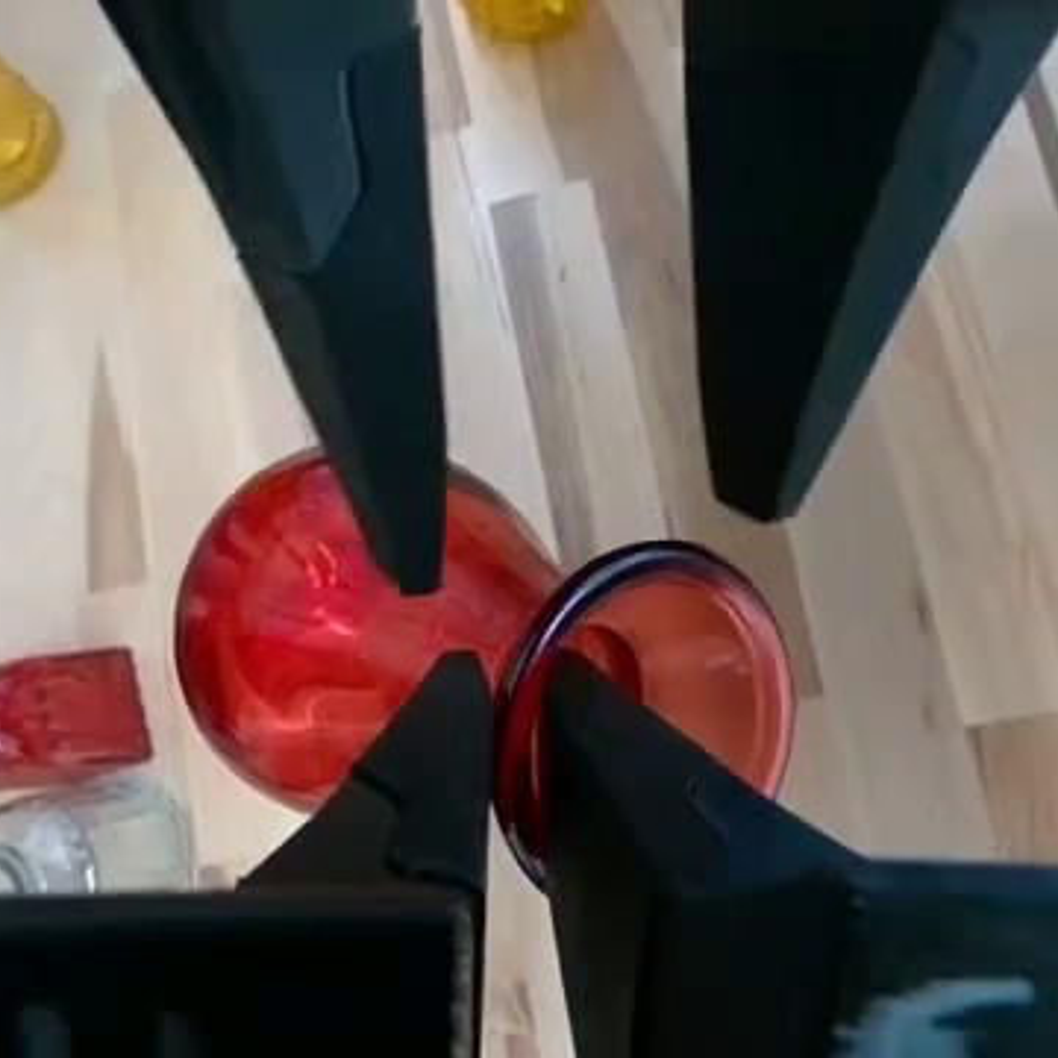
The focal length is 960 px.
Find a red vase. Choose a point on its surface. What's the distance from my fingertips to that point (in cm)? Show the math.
Where the fingertips would meet: pixel (510, 692), depth ≈ 10.9 cm
Red vase: pixel (36, 721), depth ≈ 35.8 cm
Ahead = object depth - fingertip depth = 35.8 - 10.9 = 24.9 cm
Right of the fingertips ≈ -15.4 cm
Down from the fingertips ≈ 5.4 cm
Straight-line distance = sqrt(ahead^2 + right^2 + down^2) = sqrt(24.9^2 + (-15.4)^2 + 5.4^2) = 29.8 cm
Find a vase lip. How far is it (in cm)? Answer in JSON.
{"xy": [645, 559], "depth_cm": 10.4}
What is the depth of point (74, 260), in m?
0.463
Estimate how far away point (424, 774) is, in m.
0.074
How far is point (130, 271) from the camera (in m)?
0.454
